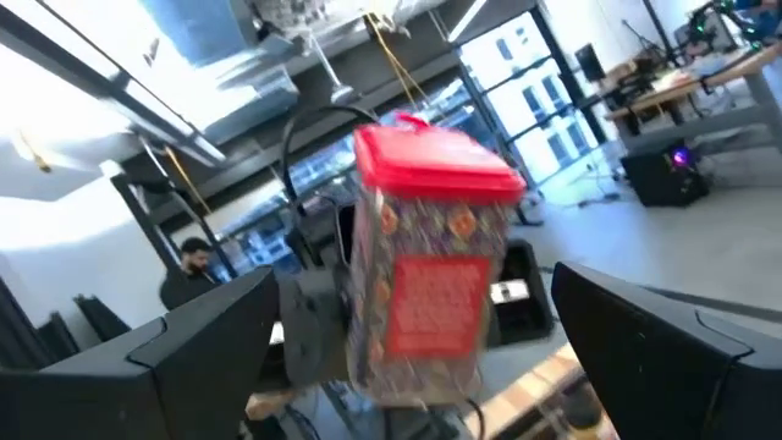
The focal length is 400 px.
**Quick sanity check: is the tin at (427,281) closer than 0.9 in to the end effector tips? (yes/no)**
yes

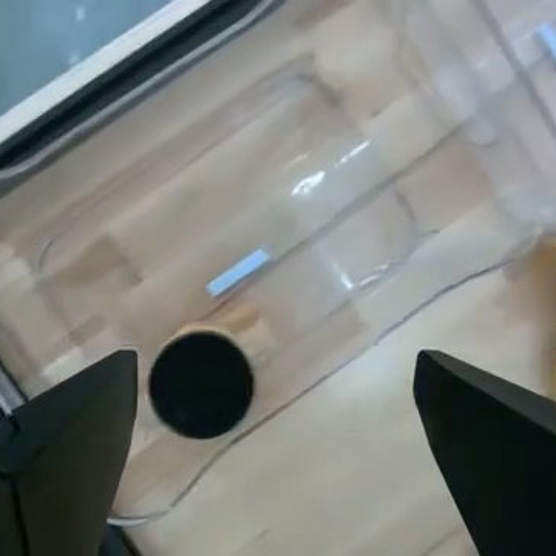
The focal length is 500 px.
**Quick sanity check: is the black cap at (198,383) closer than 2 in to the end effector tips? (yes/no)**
no

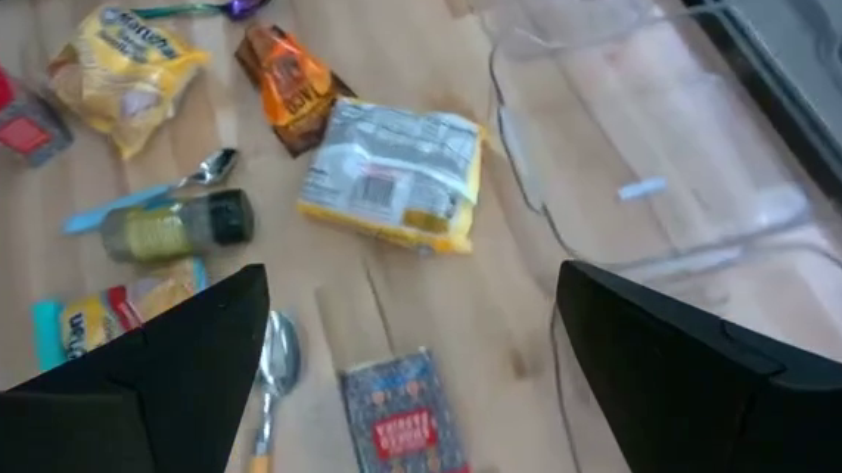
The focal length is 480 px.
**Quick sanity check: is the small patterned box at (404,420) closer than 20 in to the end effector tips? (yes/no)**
yes

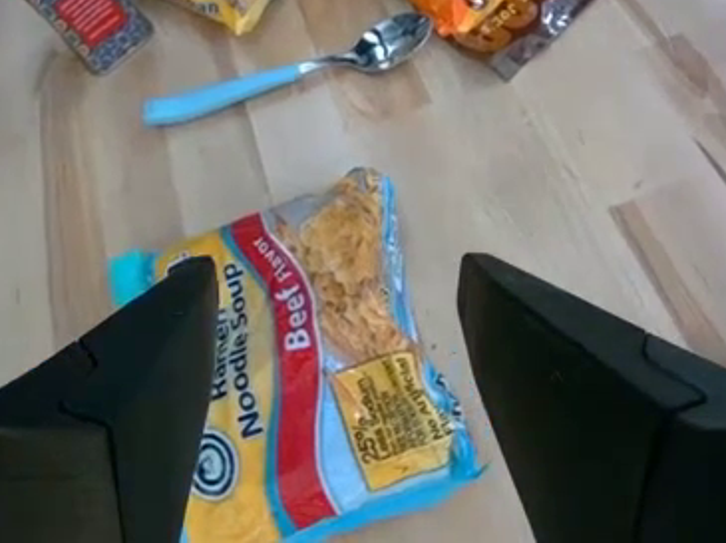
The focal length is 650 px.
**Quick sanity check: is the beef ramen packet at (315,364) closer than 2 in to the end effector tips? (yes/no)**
no

